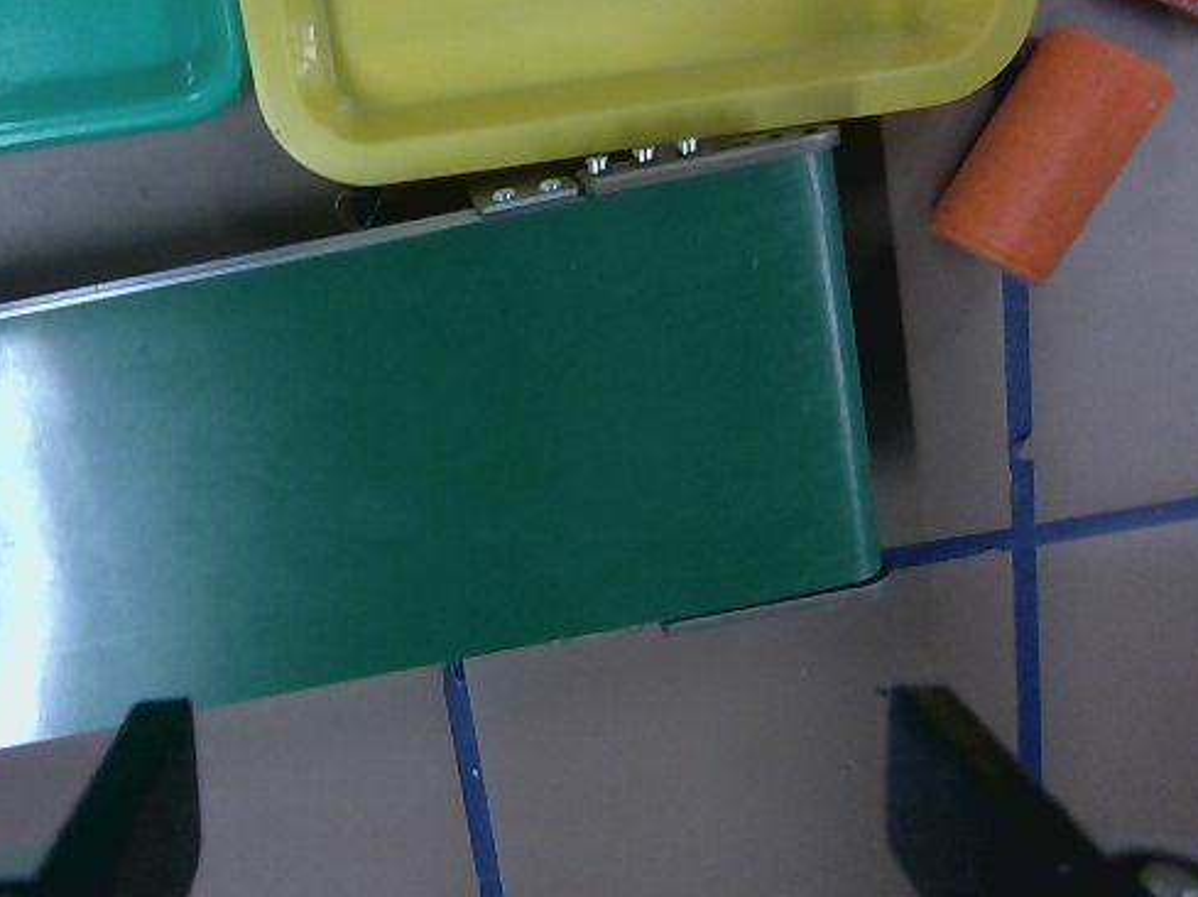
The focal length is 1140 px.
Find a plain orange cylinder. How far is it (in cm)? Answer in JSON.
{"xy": [1086, 99], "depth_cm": 39.4}
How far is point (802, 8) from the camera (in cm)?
40.9
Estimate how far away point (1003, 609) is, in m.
0.474
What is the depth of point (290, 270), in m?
0.357
